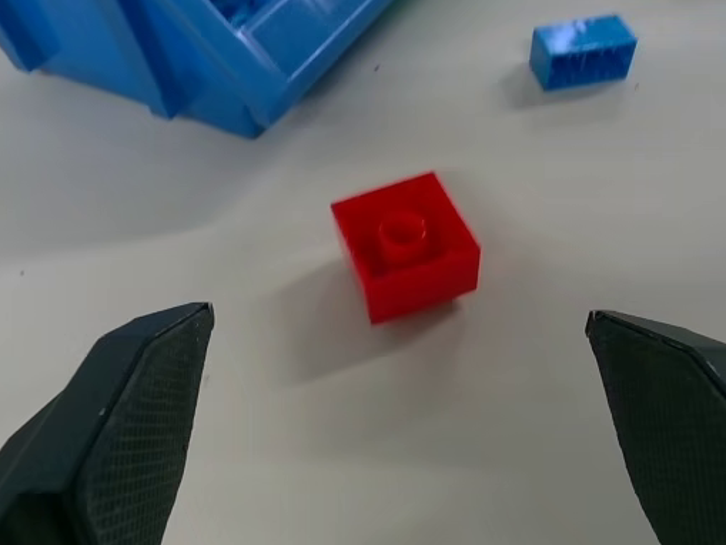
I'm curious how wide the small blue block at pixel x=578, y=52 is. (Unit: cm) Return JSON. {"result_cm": 2.3}
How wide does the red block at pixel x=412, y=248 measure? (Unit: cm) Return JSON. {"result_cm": 3.2}
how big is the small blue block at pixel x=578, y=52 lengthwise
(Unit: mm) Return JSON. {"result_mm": 38}
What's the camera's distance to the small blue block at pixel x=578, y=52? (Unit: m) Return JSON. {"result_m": 0.202}
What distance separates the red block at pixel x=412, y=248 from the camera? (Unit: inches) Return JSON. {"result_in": 5.8}
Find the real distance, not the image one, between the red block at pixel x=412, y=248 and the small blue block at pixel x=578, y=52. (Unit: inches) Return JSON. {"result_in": 4.5}
